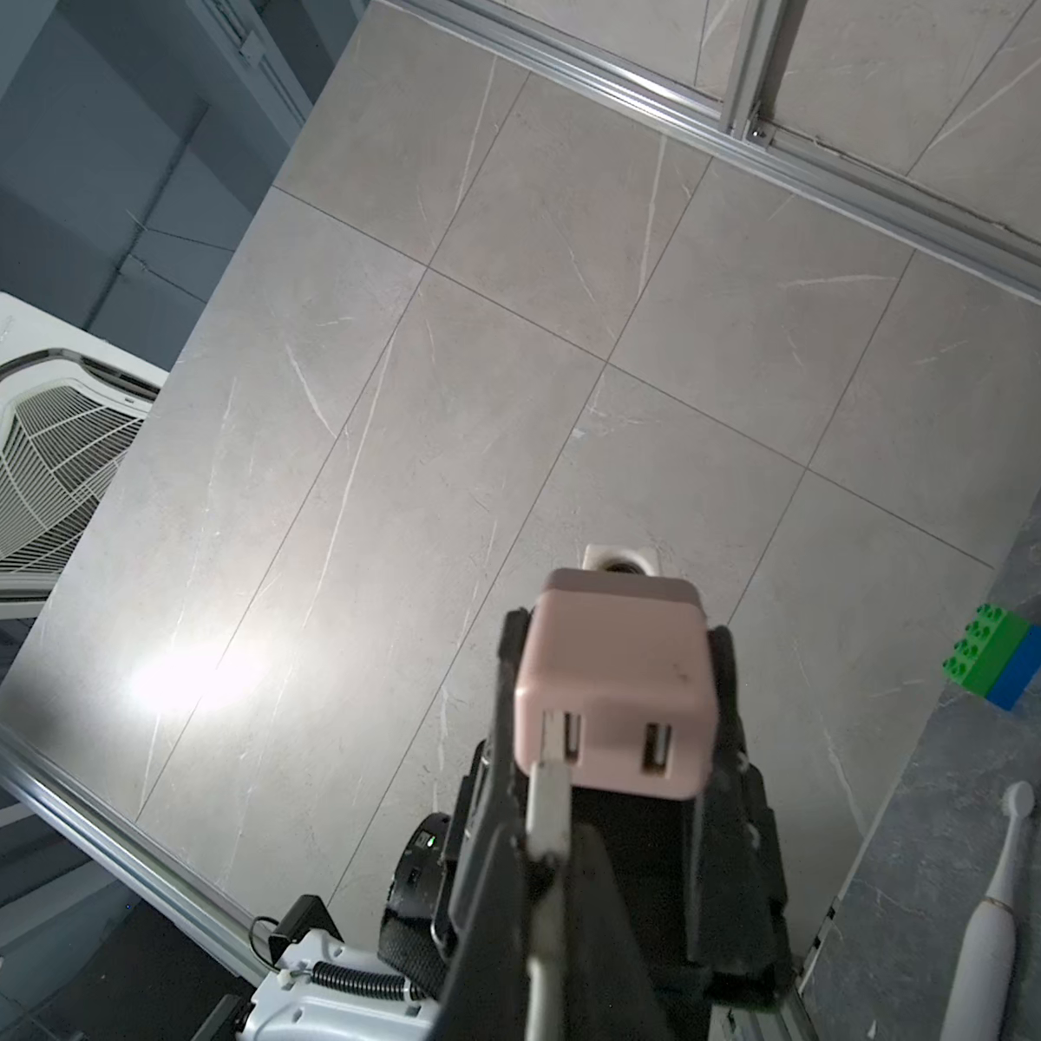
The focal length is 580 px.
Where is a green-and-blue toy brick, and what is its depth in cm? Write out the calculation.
Position in the image: (999, 664)
Endpoints: (973, 694), (1022, 617)
Span in the image = √((1022 - 973)² + (694 - 617)²) = 91 px
Physical span ≈ 6.5 cm
Distance from the camera = focal length · physical span / span in the image = 580 · 6.5 / 91 = 41.4 cm
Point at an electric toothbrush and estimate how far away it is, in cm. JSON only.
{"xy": [984, 946], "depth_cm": 34.6}
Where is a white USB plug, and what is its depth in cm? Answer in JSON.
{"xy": [550, 795], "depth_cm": 8.7}
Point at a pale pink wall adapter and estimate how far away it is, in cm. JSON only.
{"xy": [612, 702], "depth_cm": 11.2}
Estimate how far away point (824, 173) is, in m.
0.662
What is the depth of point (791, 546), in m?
0.637
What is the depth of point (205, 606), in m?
0.690
